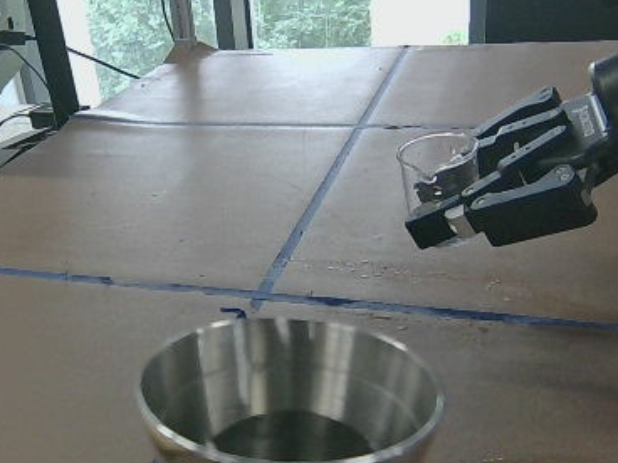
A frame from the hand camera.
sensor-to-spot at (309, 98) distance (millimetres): 1072
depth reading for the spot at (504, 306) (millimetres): 573
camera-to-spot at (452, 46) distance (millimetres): 1271
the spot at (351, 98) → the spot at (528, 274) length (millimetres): 507
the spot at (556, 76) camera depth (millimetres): 1076
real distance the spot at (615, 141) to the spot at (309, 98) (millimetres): 667
